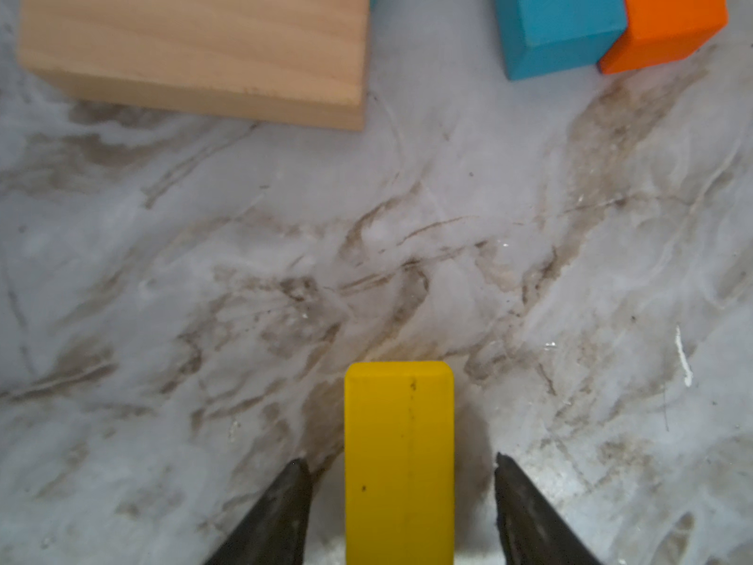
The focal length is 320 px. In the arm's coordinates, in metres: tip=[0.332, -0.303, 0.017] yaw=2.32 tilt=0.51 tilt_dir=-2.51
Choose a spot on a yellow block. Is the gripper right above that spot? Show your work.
Yellow block: pixel (399, 397)
Going straight down, the gripper lands at: (402, 473)
Offset right in the image ≈ -0.002 m
Offset up in the image ≈ 0.026 m
Image right, in the arm's axes = (cos(yaw), sin(yaw)) = (cos(2.32), sin(2.32)) = (-0.681, 0.732)
Image up, in the arm's axes = (-sin(yaw), cos(yaw)) = (-0.732, -0.681)
Move = offset right × image right + offset up × image up = -0.002 × (-0.681, 0.732) + 0.026 × (-0.732, -0.681) = (-0.018, -0.019) m
Goal = tip + move = (0.332, -0.303) + (-0.018, -0.019) = (0.314, -0.322) m
Distance to move = √((-0.018)² + (-0.019)²) = 0.026 m
Lined up (within 0.02 m)? 0.026 ≥ 0.02, so no
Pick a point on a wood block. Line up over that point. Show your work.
Wood block: pixel (556, 34)
Going straight down, the gripper lands at: (402, 473)
Offset right in the image ≈ 0.041 m
Offset up in the image ≈ 0.116 m
Image right, in the arm's axes = (cos(yaw), sin(yaw)) = (cos(2.32), sin(2.32)) = (-0.681, 0.732)
Image up, in the arm's axes = (-sin(yaw), cos(yaw)) = (-0.732, -0.681)
Move = offset right × image right + offset up × image up = 0.041 × (-0.681, 0.732) + 0.116 × (-0.732, -0.681) = (-0.113, -0.049) m
Goal = tip + move = (0.332, -0.303) + (-0.113, -0.049) = (0.219, -0.352) m
Distance to move = √((-0.113)² + (-0.049)²) = 0.123 m
Lined up already (within 0.02 m)? 0.123 ≥ 0.02, so no
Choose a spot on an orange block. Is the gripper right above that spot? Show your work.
Orange block: pixel (669, 26)
Going straight down, the gripper lands at: (402, 473)
Offset right in the image ≈ 0.074 m
Offset up in the image ≈ 0.119 m
Image right, in the arm's axes = (cos(yaw), sin(yaw)) = (cos(2.32), sin(2.32)) = (-0.681, 0.732)
Image up, in the arm's axes = (-sin(yaw), cos(yaw)) = (-0.732, -0.681)
Move = offset right × image right + offset up × image up = 0.074 × (-0.681, 0.732) + 0.119 × (-0.732, -0.681) = (-0.138, -0.027) m
Goal = tip + move = (0.332, -0.303) + (-0.138, -0.027) = (0.194, -0.330) m
Distance to move = √((-0.138)² + (-0.027)²) = 0.141 m
Lined up (within 0.02 m)? 0.141 ≥ 0.02, so no
